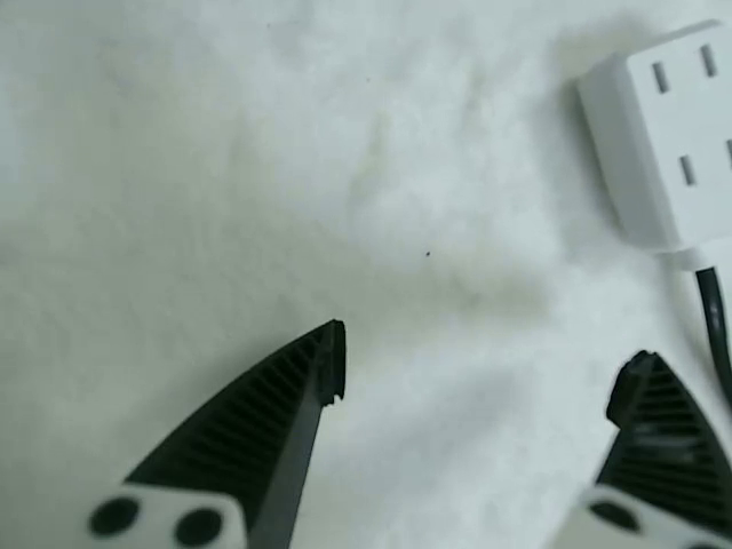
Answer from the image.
Estimate how far from the lens pixel (x=524, y=104) is.
About 14.1 centimeters
How far is the white outlet socket at (x=675, y=138) from me, looking through this camera?
About 12.5 centimeters
Report the depth value at pixel (x=137, y=33).
About 13.2 centimeters
Is pixel (x=637, y=106) farther from the camera than pixel (x=578, y=416)? (yes/no)
No
